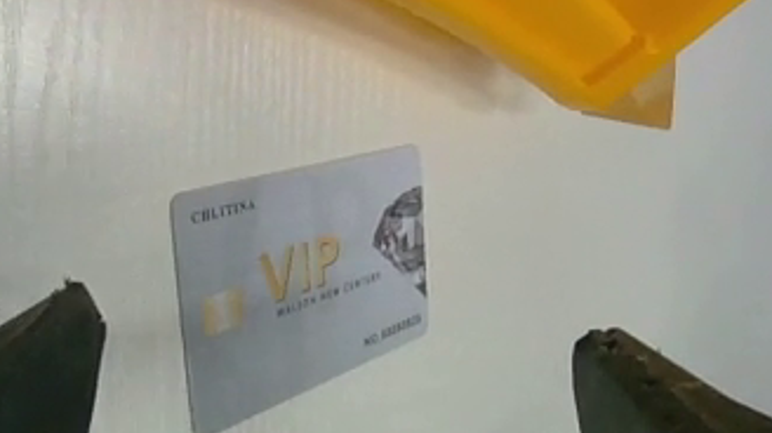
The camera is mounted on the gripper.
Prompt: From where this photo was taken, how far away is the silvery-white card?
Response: The depth is 21.8 centimetres.

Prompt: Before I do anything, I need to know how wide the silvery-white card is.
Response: That'd be about 5.4 centimetres.

